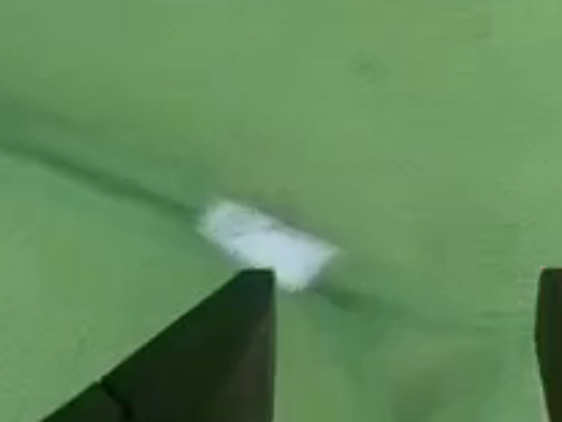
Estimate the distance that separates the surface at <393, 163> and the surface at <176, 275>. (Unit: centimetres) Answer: approximately 4.7 centimetres
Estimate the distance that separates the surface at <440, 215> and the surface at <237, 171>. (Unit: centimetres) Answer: approximately 4.1 centimetres
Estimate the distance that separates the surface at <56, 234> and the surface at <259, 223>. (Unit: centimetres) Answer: approximately 3.7 centimetres
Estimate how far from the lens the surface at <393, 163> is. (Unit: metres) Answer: approximately 0.175 metres
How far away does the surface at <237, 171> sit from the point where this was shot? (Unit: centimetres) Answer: approximately 17.2 centimetres
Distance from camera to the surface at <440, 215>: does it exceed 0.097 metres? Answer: yes
